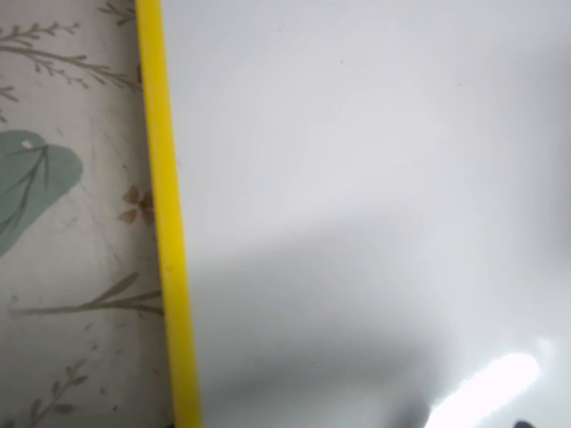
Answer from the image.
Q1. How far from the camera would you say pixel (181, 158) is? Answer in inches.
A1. Approx. 4.2 in.

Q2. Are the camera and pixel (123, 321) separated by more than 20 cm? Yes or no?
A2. No.

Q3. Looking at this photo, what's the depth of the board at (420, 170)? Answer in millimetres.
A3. Approx. 117 mm.

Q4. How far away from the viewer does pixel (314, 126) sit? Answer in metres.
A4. Approx. 0.111 m.

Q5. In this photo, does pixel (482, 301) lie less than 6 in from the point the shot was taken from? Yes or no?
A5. Yes.

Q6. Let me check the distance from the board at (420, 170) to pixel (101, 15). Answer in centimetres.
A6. Approx. 10.0 cm.

